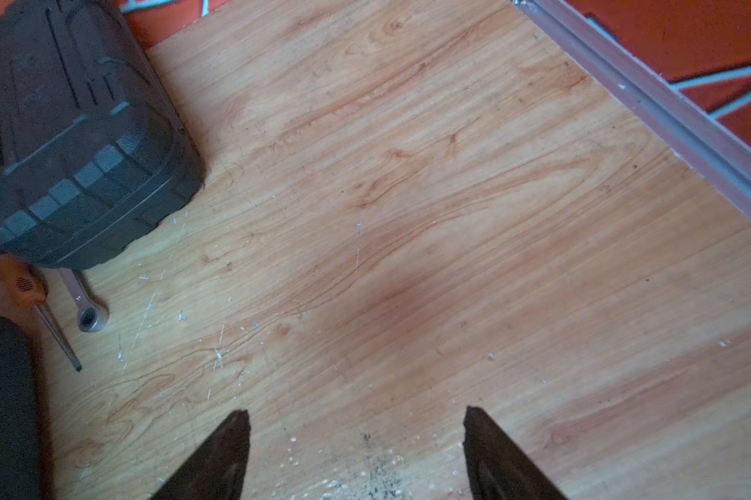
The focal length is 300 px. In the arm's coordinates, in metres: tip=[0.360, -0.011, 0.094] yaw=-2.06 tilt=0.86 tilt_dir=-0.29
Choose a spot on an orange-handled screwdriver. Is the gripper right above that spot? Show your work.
Orange-handled screwdriver: pixel (31, 290)
Where the gripper would land: (391, 407)
Error right in the picture ≈ -0.281 m
Error up in the picture ≈ 0.072 m
Picture right, in the arm's axes = (cos(yaw), sin(yaw)) = (cos(-2.06), sin(-2.06)) = (-0.470, -0.883)
Picture up, in the arm's axes = (-sin(yaw), cos(yaw)) = (0.883, -0.470)
Move = error right × picture right + error up × picture up = -0.281 × (-0.470, -0.883) + 0.072 × (0.883, -0.470) = (0.196, 0.214) m
New position = tip + move = (0.360, -0.011) + (0.196, 0.214) = (0.556, 0.203) m
Length of the move = √(0.196² + 0.214²) = 0.290 m
Lined up (within 0.02 m)? 0.290 ≥ 0.02, so no
